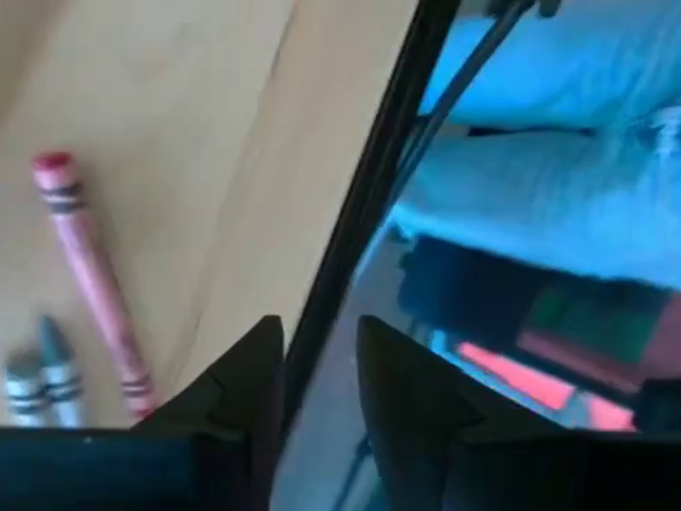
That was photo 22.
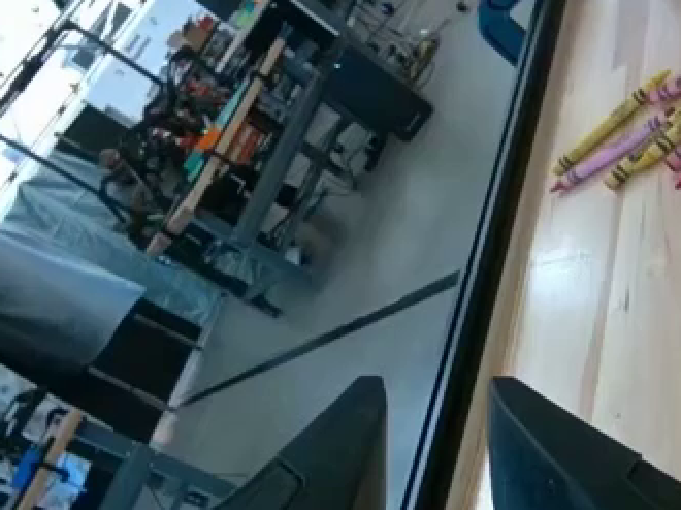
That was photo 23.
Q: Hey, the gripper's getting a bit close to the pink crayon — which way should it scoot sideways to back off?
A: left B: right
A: A
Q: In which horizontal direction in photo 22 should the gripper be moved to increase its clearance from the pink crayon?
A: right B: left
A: A
